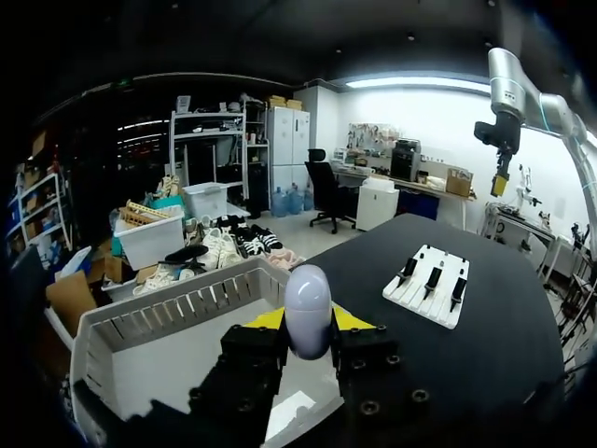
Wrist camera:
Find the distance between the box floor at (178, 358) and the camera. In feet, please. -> 0.6
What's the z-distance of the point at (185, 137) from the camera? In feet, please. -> 6.8
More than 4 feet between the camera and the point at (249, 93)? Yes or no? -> yes
